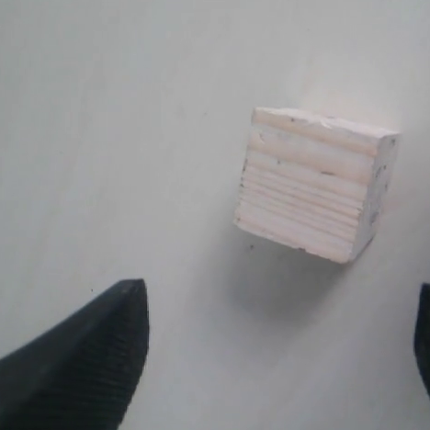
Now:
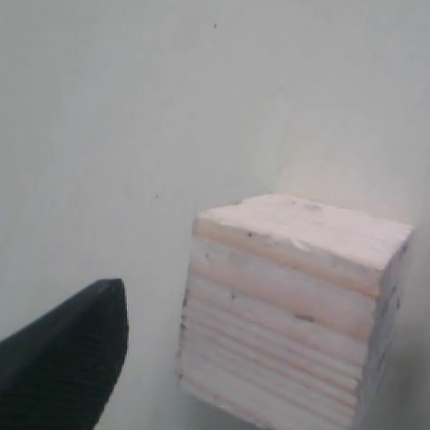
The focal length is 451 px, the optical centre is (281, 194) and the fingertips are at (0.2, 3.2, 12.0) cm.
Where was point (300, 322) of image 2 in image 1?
[323, 176]
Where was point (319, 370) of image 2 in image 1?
[334, 206]
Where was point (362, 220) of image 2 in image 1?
[365, 126]
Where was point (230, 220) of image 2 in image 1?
[277, 112]
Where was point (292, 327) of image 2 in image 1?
[318, 180]
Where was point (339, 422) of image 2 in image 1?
[346, 238]
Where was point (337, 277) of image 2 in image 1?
[350, 144]
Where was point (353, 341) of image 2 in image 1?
[358, 185]
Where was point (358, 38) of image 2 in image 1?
out of view
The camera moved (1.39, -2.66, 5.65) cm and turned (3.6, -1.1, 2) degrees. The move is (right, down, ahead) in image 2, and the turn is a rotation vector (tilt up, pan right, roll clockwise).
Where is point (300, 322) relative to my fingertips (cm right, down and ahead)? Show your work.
Match in image 1: (323, 176)
Lens distortion: small
Corrected for the turn = (323, 176) rotated by (-3.6, 1.1, -2) degrees = (332, 203)
Parallax in y = 203 - 322 = -119 px
Pixels from centre = 203 - 194 = 9 px
Depth = (focal length · move down - pixels from centre · move ahead) / parallax = (451 · (-2.66) - 9 · 5.65) / (-119) = (-1199.66 - 50.85) / (-119) = -1250.51 / (-119) = 10.5 cm
Right of the camera = (x - centre x) · depth / focal length = (300 - 281) · 10.5 / 451 = 0.4 cm
Down from the camera = (y - centre y) · depth / focal length = (322 - 194) · 10.5 / 451 = 3.0 cm
From the fingertips = (right, down, depth) - fingertips = (0.4, 3.0, 10.5) - (0.2, 3.2, 12.0) = (0.2, -0.2, -1.5) cm
Would the fingertips close on that exact spot? yes
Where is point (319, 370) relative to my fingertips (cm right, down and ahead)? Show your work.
Match in image 1: (334, 206)
Lens distortion: small
Corrected for the turn = (334, 206) rotated by (-3.6, 1.1, -2) degrees = (344, 232)
Parallax in y = 232 - 370 = -138 px
Pixels from centre = 232 - 194 = 38 px
Depth = (focal length · move down - pixels from centre · move ahead) / parallax = (451 · (-2.66) - 38 · 5.65) / (-138) = (-1199.66 - 214.7) / (-138) = -1414.36 / (-138) = 10.2 cm
Right of the camera = (x - centre x) · depth / focal length = (319 - 281) · 10.2 / 451 = 0.9 cm
Down from the camera = (y - centre y) · depth / focal length = (370 - 194) · 10.2 / 451 = 4.0 cm
From the fingertips = (right, down, depth) - fingertips = (0.9, 4.0, 10.2) - (0.2, 3.2, 12.0) = (0.7, 0.8, -1.8) cm
Would the fingertips close on that exact spot? yes
